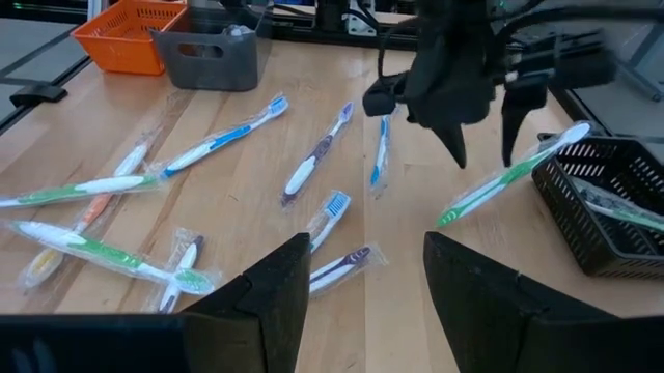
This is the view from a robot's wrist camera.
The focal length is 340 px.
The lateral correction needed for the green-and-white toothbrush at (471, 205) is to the right.
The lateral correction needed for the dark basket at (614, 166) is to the right.
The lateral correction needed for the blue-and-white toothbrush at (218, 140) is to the left.
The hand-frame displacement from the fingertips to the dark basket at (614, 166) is 29.8 cm right, 5.0 cm down and 25.7 cm forward.
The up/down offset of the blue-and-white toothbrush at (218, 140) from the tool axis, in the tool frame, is 2.8 cm down.
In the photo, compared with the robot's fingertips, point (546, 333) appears lower.
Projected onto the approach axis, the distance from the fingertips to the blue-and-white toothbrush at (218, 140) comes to 28.5 cm.
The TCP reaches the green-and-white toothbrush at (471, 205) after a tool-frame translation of 12.3 cm right, 7.5 cm down and 20.6 cm forward.
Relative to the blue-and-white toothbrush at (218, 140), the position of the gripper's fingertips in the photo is lower.
